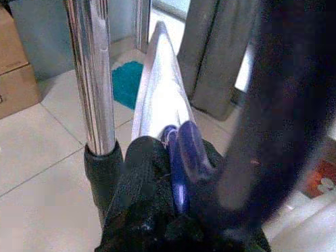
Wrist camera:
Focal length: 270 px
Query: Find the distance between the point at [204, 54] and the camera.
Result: 110.3 cm
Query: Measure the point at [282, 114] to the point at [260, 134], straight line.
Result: 0.6 cm
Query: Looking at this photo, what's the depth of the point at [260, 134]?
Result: 6.3 cm
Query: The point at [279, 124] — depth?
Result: 6.3 cm
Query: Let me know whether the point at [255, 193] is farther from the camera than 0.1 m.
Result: No
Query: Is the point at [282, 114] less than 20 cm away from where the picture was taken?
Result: Yes
